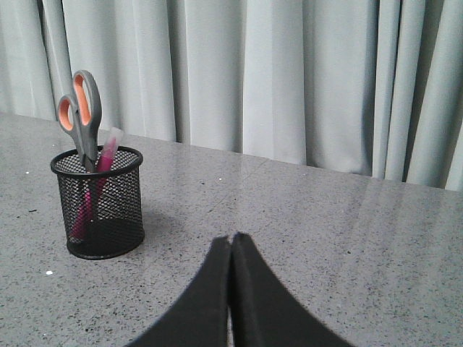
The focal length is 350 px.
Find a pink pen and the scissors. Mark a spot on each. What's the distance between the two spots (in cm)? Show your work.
Pink pen: at (110, 148), depth ~ 39.3 cm
Scissors: at (82, 126), depth ~ 38.1 cm
Gap across the image ~ 3.4 cm
Depth gap = 39.3 - 38.1 = 1.2 cm
Straight-line distance = sqrt(gap across the image**2 + depth gap**2) = sqrt(3.4**2 + 1.2**2) = 3.6 cm
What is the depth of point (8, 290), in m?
0.317
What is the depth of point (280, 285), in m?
0.082
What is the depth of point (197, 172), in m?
0.600
